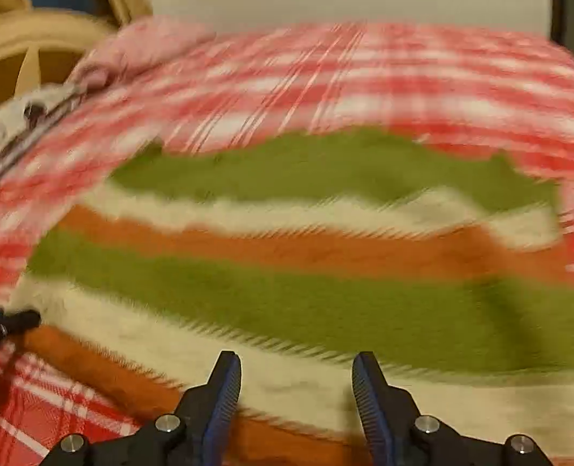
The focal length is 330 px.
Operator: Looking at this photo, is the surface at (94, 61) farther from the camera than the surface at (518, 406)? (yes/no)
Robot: Yes
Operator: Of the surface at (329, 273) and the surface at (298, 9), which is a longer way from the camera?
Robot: The surface at (298, 9)
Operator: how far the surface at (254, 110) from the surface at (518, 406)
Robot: 17.6 in
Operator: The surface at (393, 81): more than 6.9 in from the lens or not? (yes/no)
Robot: Yes
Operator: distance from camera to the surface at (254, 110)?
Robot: 17.5 in
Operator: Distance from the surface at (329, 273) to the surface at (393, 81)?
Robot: 15.0 in
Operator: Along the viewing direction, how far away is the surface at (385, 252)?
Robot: 7.0 in
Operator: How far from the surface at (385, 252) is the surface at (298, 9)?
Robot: 73.7 in
